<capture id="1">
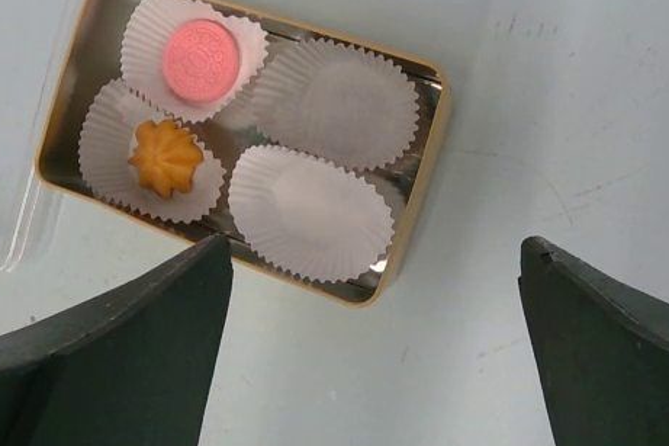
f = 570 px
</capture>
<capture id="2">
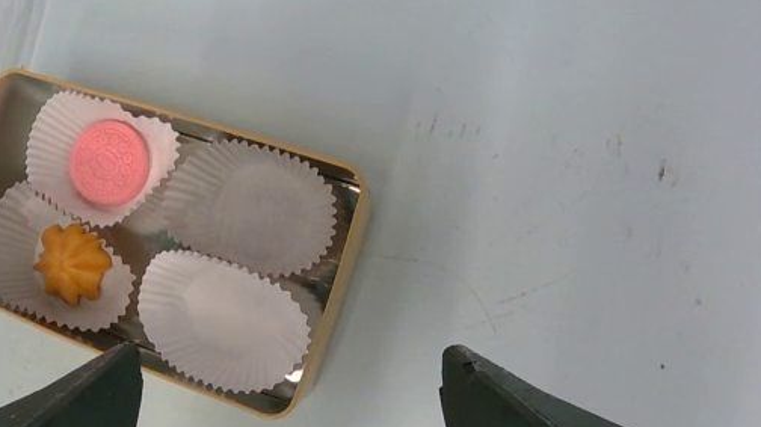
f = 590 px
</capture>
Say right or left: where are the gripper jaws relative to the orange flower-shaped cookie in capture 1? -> right
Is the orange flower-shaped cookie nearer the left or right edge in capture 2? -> left
